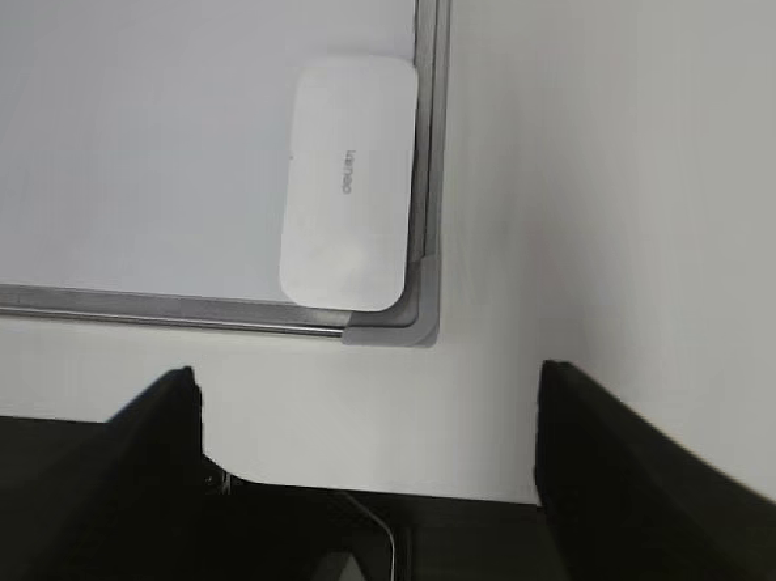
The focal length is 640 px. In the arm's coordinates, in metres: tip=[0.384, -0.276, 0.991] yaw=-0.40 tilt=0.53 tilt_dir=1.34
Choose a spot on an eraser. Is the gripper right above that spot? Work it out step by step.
Eraser: at (351, 182)
Spot straight below the gripper: (397, 363)
Error right in the picture: about -0.021 m
Error up in the picture: about 0.088 m
Picture right, in the arm's axes = (cos(yaw), sin(yaw)) = (cos(-0.40), sin(-0.40)) = (0.921, -0.389)
Picture up, in the arm's axes = (-sin(yaw), cos(yaw)) = (0.389, 0.921)
Move = error right * picture right + error up * picture up = -0.021 * (0.921, -0.389) + 0.088 * (0.389, 0.921) = (0.015, 0.089) m
New position = tip + move = (0.384, -0.276) + (0.015, 0.089) = (0.399, -0.187) m
Distance to move = sqrt(0.015^2 + 0.089^2) = 0.090 m
Lined up (within 0.02 m)? 0.090 >= 0.02, so no
